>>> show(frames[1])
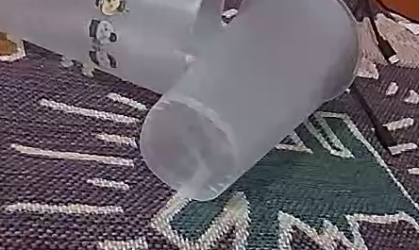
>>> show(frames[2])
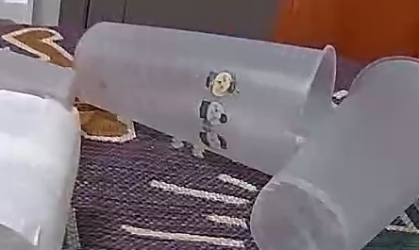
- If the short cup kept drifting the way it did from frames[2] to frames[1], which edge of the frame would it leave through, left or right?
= left
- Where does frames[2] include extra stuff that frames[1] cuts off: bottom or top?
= top
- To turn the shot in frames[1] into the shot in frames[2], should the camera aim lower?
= no
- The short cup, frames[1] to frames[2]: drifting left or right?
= right
